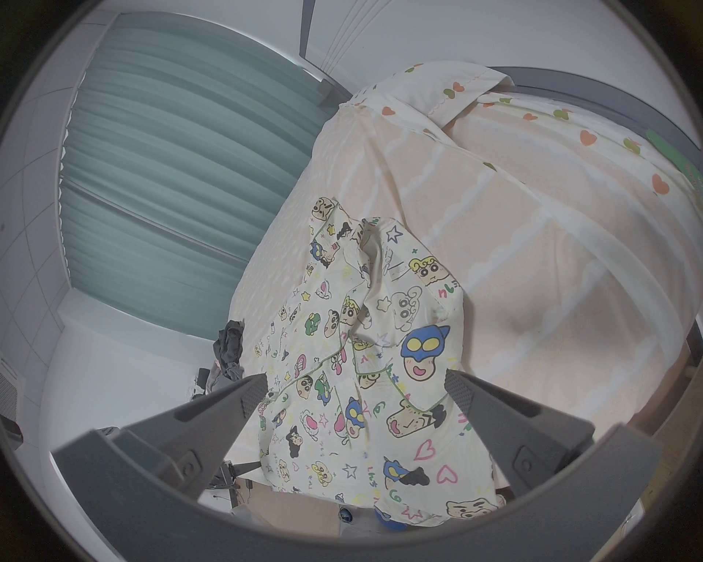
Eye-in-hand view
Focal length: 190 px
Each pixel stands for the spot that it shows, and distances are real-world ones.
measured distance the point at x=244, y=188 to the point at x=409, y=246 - 1627 mm
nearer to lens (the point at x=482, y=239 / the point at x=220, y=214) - the point at x=482, y=239
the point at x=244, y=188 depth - 1347 mm
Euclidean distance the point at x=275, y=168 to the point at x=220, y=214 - 628 mm
